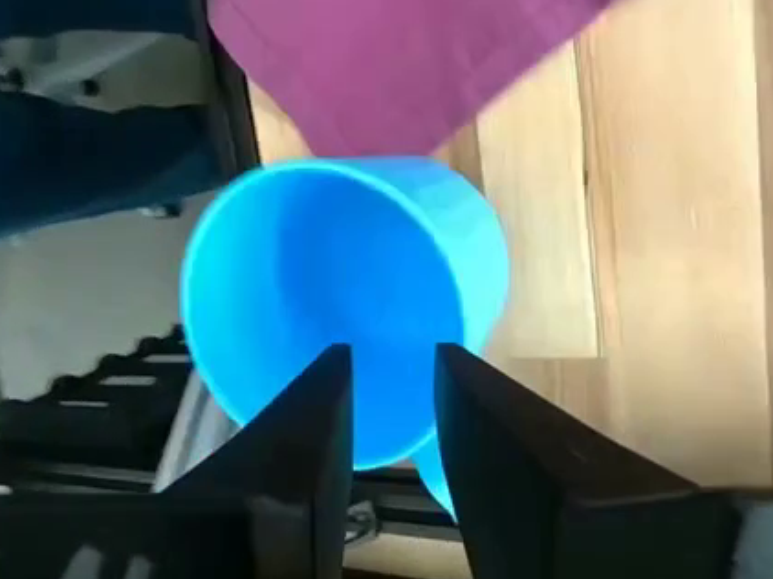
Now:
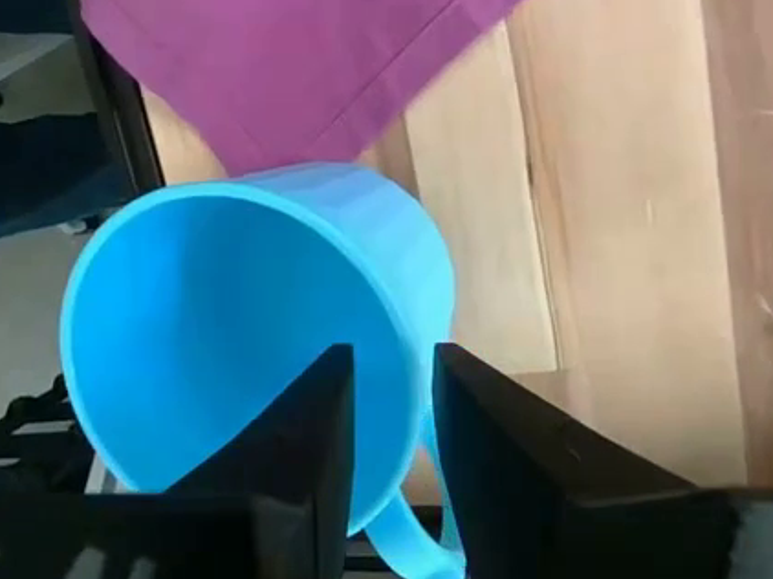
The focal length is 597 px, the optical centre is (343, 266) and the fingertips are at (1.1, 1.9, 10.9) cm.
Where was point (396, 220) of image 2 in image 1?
[463, 211]
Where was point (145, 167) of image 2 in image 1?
[245, 153]
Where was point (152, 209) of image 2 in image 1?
[263, 182]
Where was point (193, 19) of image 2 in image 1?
[299, 25]
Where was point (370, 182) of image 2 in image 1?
[442, 174]
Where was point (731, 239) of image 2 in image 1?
[769, 248]
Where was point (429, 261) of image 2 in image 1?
[488, 250]
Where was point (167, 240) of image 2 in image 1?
[270, 209]
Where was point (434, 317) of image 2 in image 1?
[487, 302]
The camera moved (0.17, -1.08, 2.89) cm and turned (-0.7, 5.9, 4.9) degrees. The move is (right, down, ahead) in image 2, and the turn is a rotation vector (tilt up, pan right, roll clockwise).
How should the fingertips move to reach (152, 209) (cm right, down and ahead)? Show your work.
In image 1: (263, 182)
Lens distortion: small
Without the rotation = (263, 182) rotated by (0.7, -5.9, -4.9) degrees = (192, 183)
Parallax in x = 192 - 152 = 40 px
Pixels from centre = 192 - 343 = -151 px
Depth = (focal length * move right - pixels from centre * move ahead) / parallax = (597 * 0.17 - (-151) * 2.89) / 40 = (101.49 - (-436.39)) / 40 = 537.88 / 40 = 13.4 cm
Right of the camera = (x - centre x) * depth / focal length = (152 - 343) * 13.4 / 597 = -4.3 cm
Down from the camera = (y - centre y) * depth / focal length = (209 - 266) * 13.4 / 597 = -1.3 cm
From the fingertips = (right, down, depth) - fingertips = (-4.3, -1.3, 13.4) - (1.1, 1.9, 10.9) = (-5.4, -3.2, 2.5) cm
Between the fingers? no
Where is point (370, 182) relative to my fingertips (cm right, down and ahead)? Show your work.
In image 1: (442, 174)
Lens distortion: small
Without the rotation = (442, 174) rotated by (0.7, -5.9, -4.9) degrees = (371, 162)
Parallax in y = 162 - 182 = -20 px
Pixels from centre = 162 - 266 = -104 px
Depth = (focal length * move down - pixels from centre * move ahead) / parallax = (597 * (-1.08) - (-104) * 2.89) / (-20) = (-644.76 - (-300.56)) / (-20) = -344.2 / (-20) = 17.2 cm
Right of the camera = (x - centre x) * depth / focal length = (370 - 343) * 17.2 / 597 = 0.8 cm
Down from the camera = (y - centre y) * depth / focal length = (182 - 266) * 17.2 / 597 = -2.4 cm
From the fingertips = (right, down, depth) - fingertips = (0.8, -2.4, 17.2) - (1.1, 1.9, 10.9) = (-0.3, -4.3, 6.3) cm
Between the fingers? no
